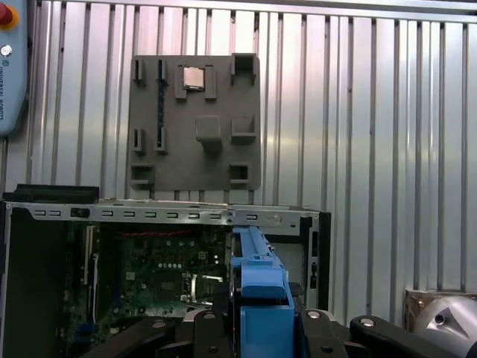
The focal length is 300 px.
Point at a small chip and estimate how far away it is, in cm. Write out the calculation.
Position in the image: (194, 77)
Opposite edges: (193, 67), (193, 89)
Apparent size = 89 − 67 = 22 px
Real size ≈ 3.5 cm
Depth = focal length × real size ÷ apparent size = 300 × 3.5 ÷ 22 = 47.7 cm
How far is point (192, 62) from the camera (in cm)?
47.5
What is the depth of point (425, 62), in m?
0.501
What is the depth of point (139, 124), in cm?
47.2
